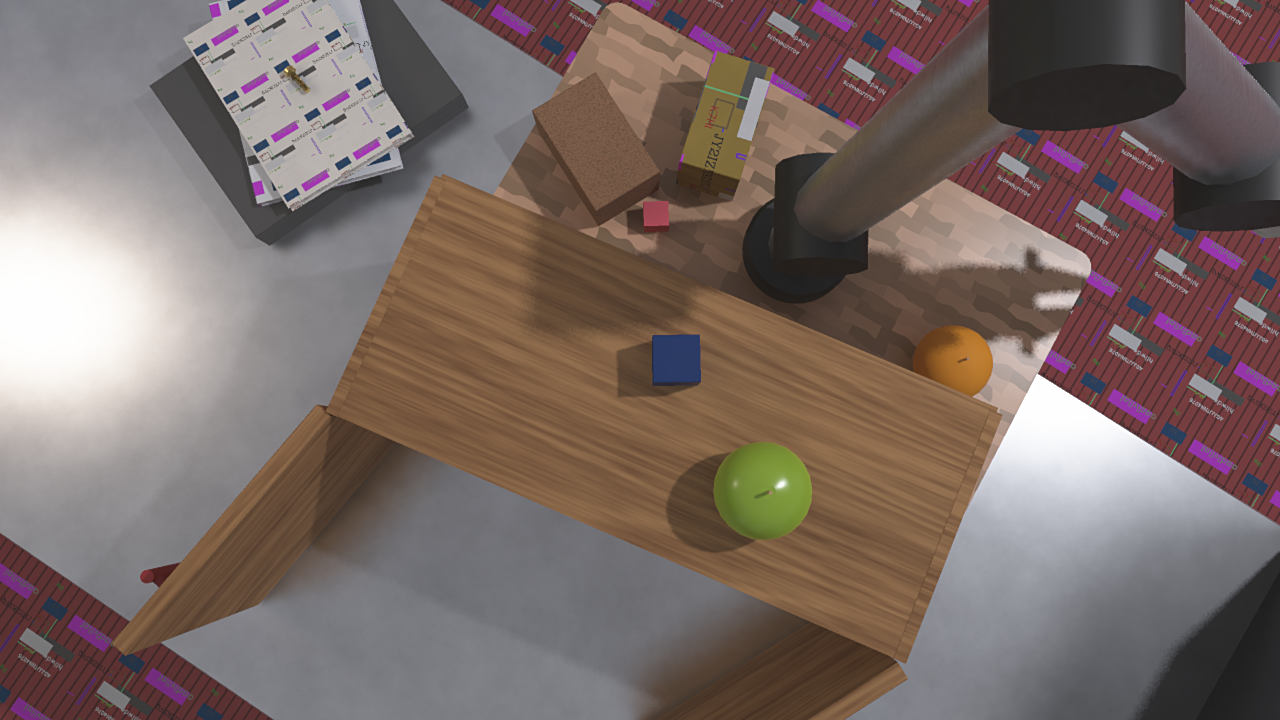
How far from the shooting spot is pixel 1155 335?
160.5 centimetres

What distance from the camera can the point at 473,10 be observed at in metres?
1.660

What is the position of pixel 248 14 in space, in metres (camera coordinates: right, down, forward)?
(-0.389, -0.343, 0.955)

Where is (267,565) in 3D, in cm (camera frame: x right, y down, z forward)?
(-33.9, 18.7, 87.4)

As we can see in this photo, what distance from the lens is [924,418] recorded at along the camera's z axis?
72.2cm

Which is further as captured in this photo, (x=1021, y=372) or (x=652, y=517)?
(x=1021, y=372)

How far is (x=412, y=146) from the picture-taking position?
1.003 meters

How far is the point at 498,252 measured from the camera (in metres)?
0.735

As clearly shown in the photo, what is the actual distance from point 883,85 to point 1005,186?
0.269 metres

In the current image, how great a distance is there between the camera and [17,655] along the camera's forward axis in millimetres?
1547

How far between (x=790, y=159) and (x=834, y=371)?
0.210 meters

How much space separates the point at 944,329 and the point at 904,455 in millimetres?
257

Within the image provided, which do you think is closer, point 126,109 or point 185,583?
point 185,583

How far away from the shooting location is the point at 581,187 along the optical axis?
934 mm

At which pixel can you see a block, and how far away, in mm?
(676, 360), 692 mm

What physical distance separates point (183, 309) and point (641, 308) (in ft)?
1.755

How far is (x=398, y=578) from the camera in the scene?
95.8 centimetres

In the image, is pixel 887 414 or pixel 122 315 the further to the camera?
pixel 122 315
